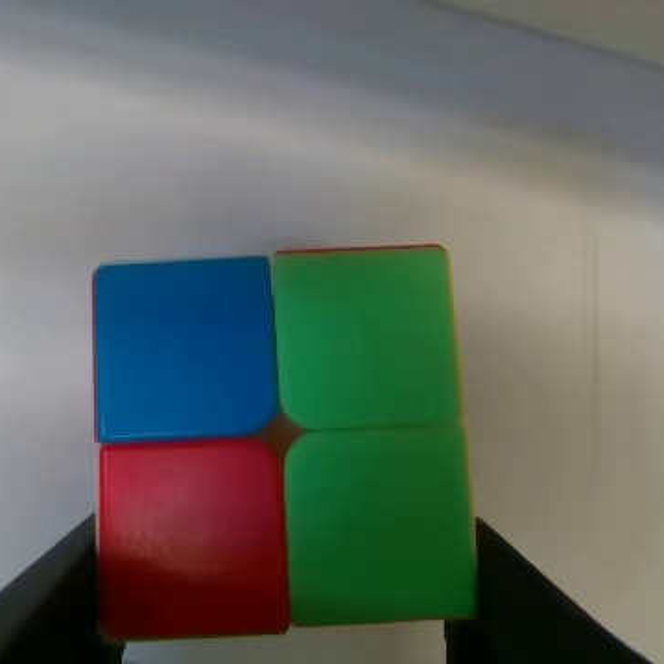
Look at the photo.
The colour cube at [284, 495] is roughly 0.048 meters across.
